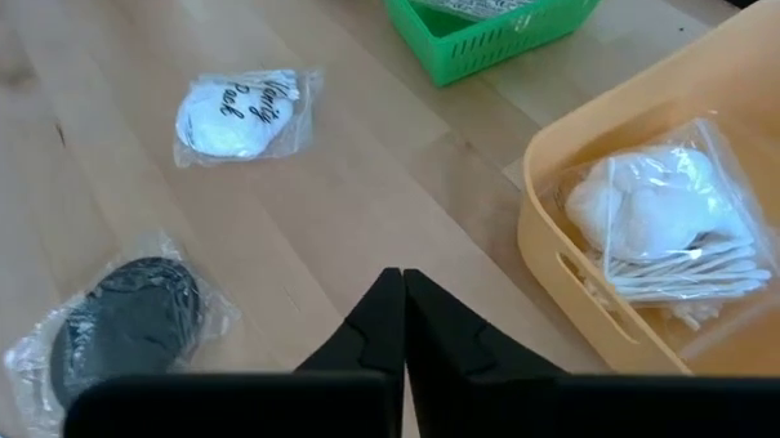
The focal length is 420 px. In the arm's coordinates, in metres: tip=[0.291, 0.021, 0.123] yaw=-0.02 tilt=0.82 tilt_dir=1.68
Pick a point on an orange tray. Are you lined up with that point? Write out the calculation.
Orange tray: at (718, 77)
Going straight down, the gripper lands at: (416, 360)
Offset right in the image ≈ 0.191 m
Offset up in the image ≈ 0.157 m
Image right, in the arm's axes = (cos(yaw), sin(yaw)) = (cos(-0.02), sin(-0.02)) = (1.000, -0.020)
Image up, in the arm's axes = (-sin(yaw), cos(yaw)) = (0.020, 1.000)
Move = offset right · image right + offset up · image up = 0.191 · (1.000, -0.020) + 0.157 · (0.020, 1.000) = (0.194, 0.153) m
Target = tip + move = (0.291, 0.021) + (0.194, 0.153) = (0.485, 0.174) m
Length of the move = √(0.194² + 0.153²) = 0.247 m
Lined up (within 0.02 m)? 0.247 ≥ 0.02, so no
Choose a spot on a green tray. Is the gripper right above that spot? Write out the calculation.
Green tray: at (460, 45)
Going straight down, the gripper lands at: (416, 360)
Offset right in the image ≈ 0.039 m
Offset up in the image ≈ 0.192 m
Image right, in the arm's axes = (cos(yaw), sin(yaw)) = (cos(-0.02), sin(-0.02)) = (1.000, -0.020)
Image up, in the arm's axes = (-sin(yaw), cos(yaw)) = (0.020, 1.000)
Move = offset right · image right + offset up · image up = 0.039 · (1.000, -0.020) + 0.192 · (0.020, 1.000) = (0.043, 0.191) m
Target = tip + move = (0.291, 0.021) + (0.043, 0.191) = (0.334, 0.212) m
Length of the move = √(0.043² + 0.191²) = 0.196 m
Lined up (within 0.02 m)? 0.196 ≥ 0.02, so no
